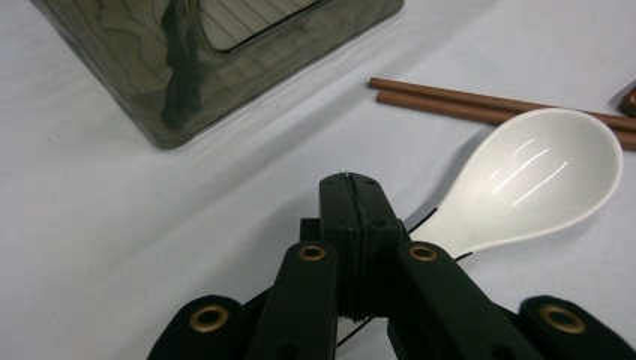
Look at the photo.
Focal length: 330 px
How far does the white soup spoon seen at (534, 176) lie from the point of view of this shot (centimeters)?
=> 11.9 centimeters
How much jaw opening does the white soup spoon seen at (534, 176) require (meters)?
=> 0.043 meters
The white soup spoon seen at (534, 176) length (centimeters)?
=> 6.4 centimeters
